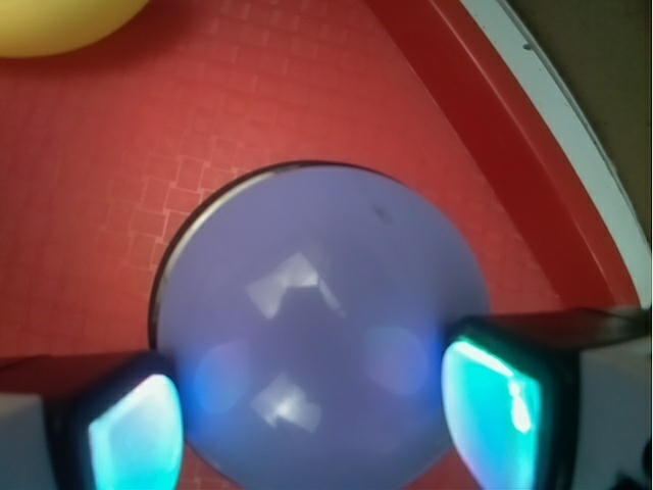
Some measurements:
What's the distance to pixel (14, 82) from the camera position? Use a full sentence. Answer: The camera depth at pixel (14, 82) is 9.5 centimeters.
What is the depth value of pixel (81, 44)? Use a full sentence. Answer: From the viewpoint of this photo, pixel (81, 44) is 8.9 centimeters away.
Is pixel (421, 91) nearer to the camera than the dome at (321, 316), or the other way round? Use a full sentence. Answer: Between the dome at (321, 316) and pixel (421, 91), the one more in the foreground is the dome at (321, 316).
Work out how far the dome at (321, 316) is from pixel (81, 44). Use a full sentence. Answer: As the crow flies, the dome at (321, 316) to pixel (81, 44) is 10.2 centimeters.
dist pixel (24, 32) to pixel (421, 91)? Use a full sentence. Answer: A string stretched from pixel (24, 32) to pixel (421, 91) would measure 12.1 centimeters.
